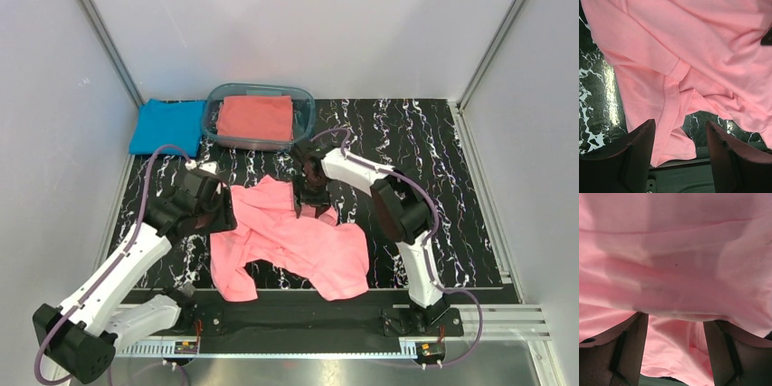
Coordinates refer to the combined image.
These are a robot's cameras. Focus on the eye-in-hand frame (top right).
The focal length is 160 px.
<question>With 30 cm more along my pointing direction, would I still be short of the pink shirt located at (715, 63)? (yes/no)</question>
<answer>No.</answer>
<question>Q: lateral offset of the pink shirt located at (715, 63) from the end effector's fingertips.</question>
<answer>About 5.7 cm to the right.</answer>
